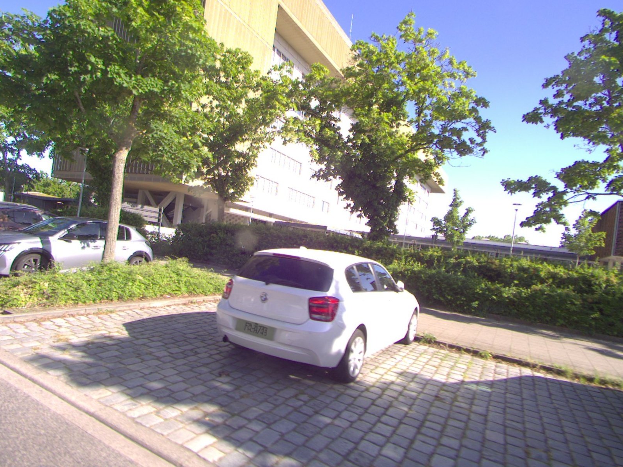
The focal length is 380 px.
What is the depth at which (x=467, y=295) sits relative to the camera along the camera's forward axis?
34.7 feet

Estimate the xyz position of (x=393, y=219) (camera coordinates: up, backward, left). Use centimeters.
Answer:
(47, -1376, -286)

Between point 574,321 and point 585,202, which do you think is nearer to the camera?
point 574,321

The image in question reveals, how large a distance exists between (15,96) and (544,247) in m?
62.3

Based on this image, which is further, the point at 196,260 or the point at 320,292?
the point at 196,260

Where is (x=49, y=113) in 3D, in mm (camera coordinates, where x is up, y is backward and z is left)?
(2098, -6762, 4740)

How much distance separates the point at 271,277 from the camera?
435cm

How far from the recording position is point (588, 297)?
9.47 metres

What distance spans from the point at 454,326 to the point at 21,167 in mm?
48480

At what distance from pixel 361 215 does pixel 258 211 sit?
33866mm

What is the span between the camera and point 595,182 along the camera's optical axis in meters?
13.8

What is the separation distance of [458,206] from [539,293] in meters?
19.7

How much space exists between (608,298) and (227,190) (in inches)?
553

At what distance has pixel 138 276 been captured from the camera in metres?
7.23

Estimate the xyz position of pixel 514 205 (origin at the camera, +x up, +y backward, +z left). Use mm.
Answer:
(1883, -27862, -14190)

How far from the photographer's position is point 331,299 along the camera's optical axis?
4119mm

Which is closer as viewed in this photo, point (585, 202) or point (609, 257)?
point (585, 202)

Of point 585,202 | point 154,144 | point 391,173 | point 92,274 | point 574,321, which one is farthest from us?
point 391,173

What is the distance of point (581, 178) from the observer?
12.7m

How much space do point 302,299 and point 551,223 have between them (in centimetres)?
1237

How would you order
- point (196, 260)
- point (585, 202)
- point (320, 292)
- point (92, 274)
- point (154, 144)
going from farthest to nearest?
point (196, 260) > point (585, 202) > point (154, 144) > point (92, 274) > point (320, 292)

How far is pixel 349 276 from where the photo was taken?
5.19 m

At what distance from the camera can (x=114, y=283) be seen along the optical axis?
21.9ft
